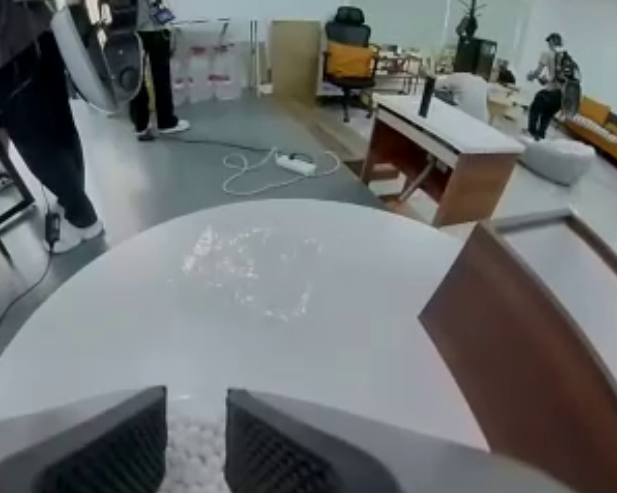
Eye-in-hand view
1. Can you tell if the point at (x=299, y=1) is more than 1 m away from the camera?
yes
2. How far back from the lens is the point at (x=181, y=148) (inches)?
80.7 in
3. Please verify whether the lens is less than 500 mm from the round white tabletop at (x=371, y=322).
yes
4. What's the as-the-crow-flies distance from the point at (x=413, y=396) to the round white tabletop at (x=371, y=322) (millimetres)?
65 mm
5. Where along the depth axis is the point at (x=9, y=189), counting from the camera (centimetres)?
137.0 cm
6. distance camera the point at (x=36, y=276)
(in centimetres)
100.3 cm
